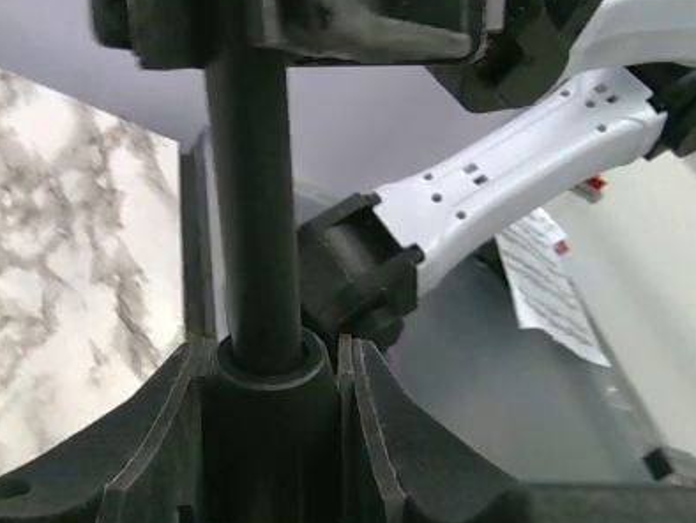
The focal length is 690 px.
Compared with pixel (438, 389), is pixel (605, 310) farther from the camera? Reply YES or NO.
YES
Compared with pixel (592, 430), is pixel (359, 384) farther from the camera? Reply YES or NO.
NO
Compared with pixel (649, 343), is pixel (22, 265) farther from the camera? Reply YES or NO.
NO
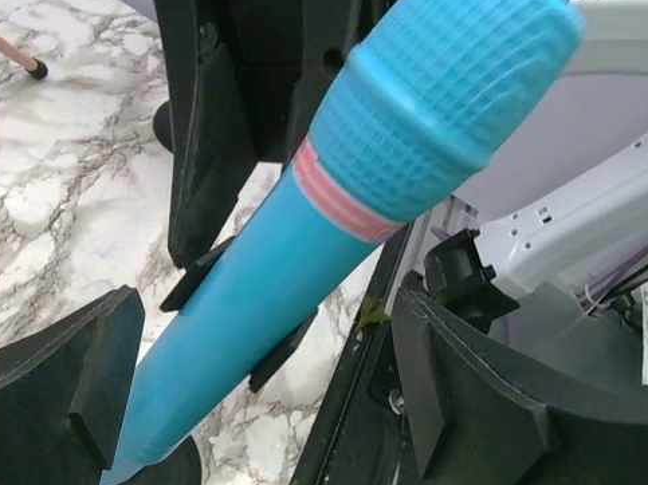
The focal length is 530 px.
Compared with pixel (36, 148), is pixel (266, 473) farther from the camera? Reply YES or NO.
NO
Compared with pixel (196, 271), is pixel (6, 109) farther from the camera? Reply YES or NO.
YES
Compared with pixel (517, 413), is pixel (98, 358) farther from the camera? Reply YES or NO.
YES
